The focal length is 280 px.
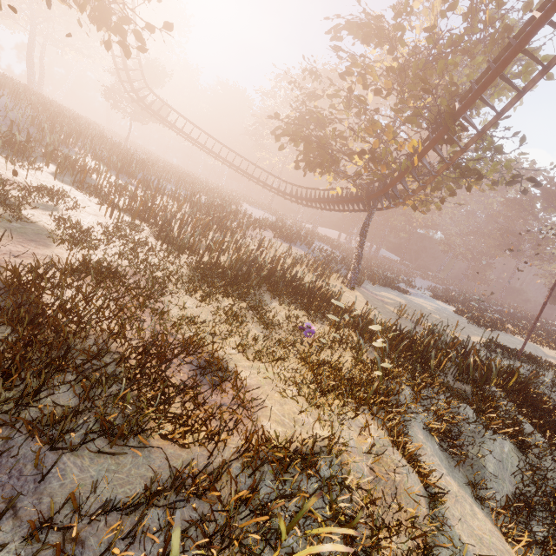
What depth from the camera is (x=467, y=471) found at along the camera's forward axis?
278 inches

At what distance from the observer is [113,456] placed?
11.2 ft

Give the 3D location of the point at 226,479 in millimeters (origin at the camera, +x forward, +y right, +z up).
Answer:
(3518, -654, -2556)

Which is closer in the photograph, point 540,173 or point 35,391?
point 35,391

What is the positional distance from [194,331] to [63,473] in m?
4.08

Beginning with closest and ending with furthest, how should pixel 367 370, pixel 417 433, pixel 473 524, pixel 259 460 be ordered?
pixel 259 460 → pixel 473 524 → pixel 417 433 → pixel 367 370

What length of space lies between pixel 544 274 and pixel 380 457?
84406 mm

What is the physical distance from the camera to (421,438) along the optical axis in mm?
6988

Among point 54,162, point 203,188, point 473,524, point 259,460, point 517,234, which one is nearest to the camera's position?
point 259,460

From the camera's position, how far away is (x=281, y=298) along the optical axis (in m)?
12.2

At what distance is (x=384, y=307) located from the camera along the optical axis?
68.6 feet

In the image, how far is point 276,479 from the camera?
13.0 feet

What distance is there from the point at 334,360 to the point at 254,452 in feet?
18.5

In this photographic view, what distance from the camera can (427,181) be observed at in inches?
627

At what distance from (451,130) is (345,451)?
1477 cm

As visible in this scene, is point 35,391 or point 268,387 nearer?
point 35,391

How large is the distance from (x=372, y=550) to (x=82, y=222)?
38.1 feet

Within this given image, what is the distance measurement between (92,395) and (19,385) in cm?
84

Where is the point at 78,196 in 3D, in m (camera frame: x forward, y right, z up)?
(11.89, -8.53, 3.47)

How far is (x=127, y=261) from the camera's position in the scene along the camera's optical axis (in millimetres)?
8633

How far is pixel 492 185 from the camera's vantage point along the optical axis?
19938mm

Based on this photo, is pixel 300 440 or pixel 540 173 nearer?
pixel 300 440

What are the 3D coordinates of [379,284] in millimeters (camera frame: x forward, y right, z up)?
(31188, 11354, -731)
